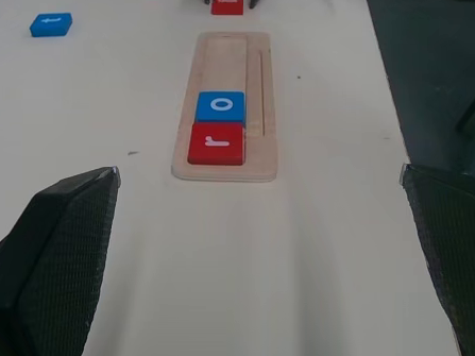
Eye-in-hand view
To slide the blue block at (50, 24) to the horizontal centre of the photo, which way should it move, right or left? Right
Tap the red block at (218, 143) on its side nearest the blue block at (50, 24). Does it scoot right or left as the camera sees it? Right
